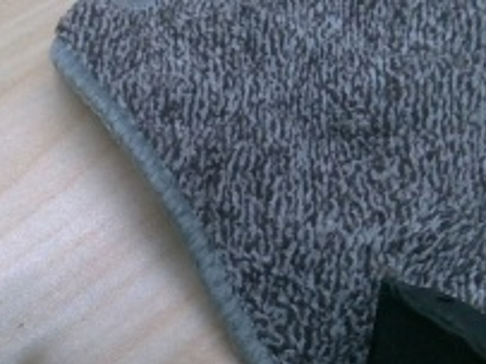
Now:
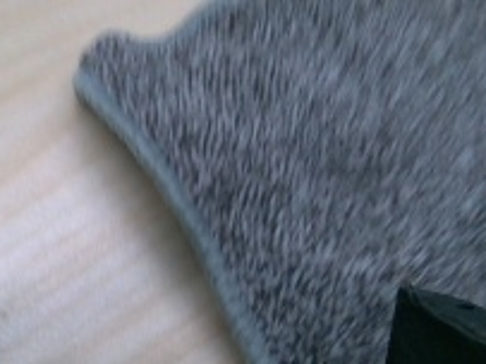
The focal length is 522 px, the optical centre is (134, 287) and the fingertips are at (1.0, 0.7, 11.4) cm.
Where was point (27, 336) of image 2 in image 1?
[44, 345]
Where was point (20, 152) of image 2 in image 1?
[30, 146]
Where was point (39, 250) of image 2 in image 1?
[54, 252]
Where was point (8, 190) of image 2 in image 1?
[19, 189]
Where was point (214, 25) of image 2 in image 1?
out of view
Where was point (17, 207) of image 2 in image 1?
[30, 206]
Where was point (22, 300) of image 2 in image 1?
[38, 310]
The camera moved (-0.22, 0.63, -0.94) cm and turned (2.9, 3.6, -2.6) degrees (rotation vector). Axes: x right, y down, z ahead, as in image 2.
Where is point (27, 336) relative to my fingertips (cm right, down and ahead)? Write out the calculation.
Same point in image 1: (44, 345)
Lens distortion: small
With the camera's turn undone = (44, 345) rotated by (-2.9, -3.6, 2.6) degrees = (6, 368)
Shift in y = 368 - 336 = 32 px
Pixels from centre = 368 - 287 = 81 px
Depth = (focal length * move down - pixels from centre * move ahead) / shift = (522 * 0.63 - 81 * (-0.94)) / 32 = (328.86 - (-76.14)) / 32 = 405 / 32 = 12.7 cm
Right of the camera = (x - centre x) * depth / focal length = (27 - 134) * 12.7 / 522 = -2.6 cm
Down from the camera = (y - centre y) * depth / focal length = (336 - 287) * 12.7 / 522 = 1.2 cm
From the fingertips = (right, down, depth) - fingertips = (-2.6, 1.2, 12.7) - (1.0, 0.7, 11.4) = (-3.6, 0.5, 1.3) cm
Would closing now pinch that exact spot? maybe
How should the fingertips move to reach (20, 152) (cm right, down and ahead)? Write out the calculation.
Same point in image 1: (30, 146)
Lens distortion: small
With the camera's turn undone = (30, 146) rotated by (-2.9, -3.6, 2.6) degrees = (3, 167)
Shift in x = 3 - 20 = -17 px
Pixels from centre = 3 - 134 = -131 px
Depth = (focal length * move right - pixels from centre * move ahead) / shift = (522 * (-0.22) - (-131) * (-0.94)) / (-17) = (-114.84 - 123.14) / (-17) = -237.98 / (-17) = 14.0 cm
Right of the camera = (x - centre x) * depth / focal length = (20 - 134) * 14.0 / 522 = -3.1 cm
Down from the camera = (y - centre y) * depth / focal length = (152 - 287) * 14.0 / 522 = -3.6 cm
From the fingertips = (right, down, depth) - fingertips = (-3.1, -3.6, 14.0) - (1.0, 0.7, 11.4) = (-4.1, -4.3, 2.6) cm
Would closing now pinch that exact spot? no
